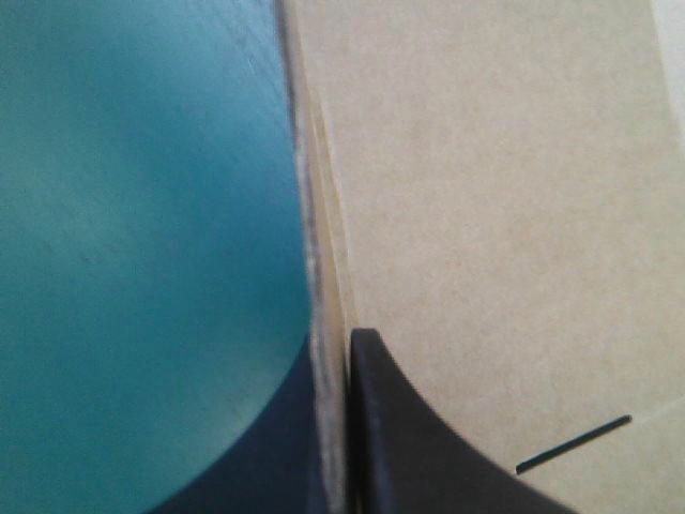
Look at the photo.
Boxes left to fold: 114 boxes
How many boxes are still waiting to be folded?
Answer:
114 boxes
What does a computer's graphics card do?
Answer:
It handles the work of producing the images shown on the screen.
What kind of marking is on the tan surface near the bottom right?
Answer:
A short, dark, slanted line
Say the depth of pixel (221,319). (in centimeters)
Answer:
27.4
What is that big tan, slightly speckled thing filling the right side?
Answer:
It looks like a piece of cardboard, probably part of a box.
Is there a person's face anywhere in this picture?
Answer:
No, there's no face in the picture.
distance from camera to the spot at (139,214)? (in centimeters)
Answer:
27.9
